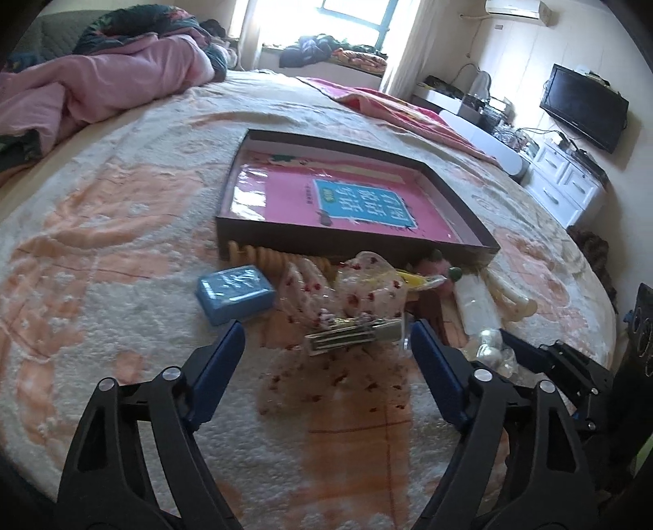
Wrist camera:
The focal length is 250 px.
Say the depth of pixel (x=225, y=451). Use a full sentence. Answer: The camera is separated from pixel (x=225, y=451) by 9.2 cm.
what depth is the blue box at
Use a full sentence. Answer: By my estimate, the blue box is 13.6 cm from the camera.
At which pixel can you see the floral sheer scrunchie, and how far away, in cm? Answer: (x=367, y=285), 13.3 cm
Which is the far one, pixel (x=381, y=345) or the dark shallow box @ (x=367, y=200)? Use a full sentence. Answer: Of pixel (x=381, y=345) and the dark shallow box @ (x=367, y=200), the more distant from the viewpoint is the dark shallow box @ (x=367, y=200).
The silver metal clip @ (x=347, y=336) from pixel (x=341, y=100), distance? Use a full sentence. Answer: The direct distance between the silver metal clip @ (x=347, y=336) and pixel (x=341, y=100) works out to 92.5 cm.
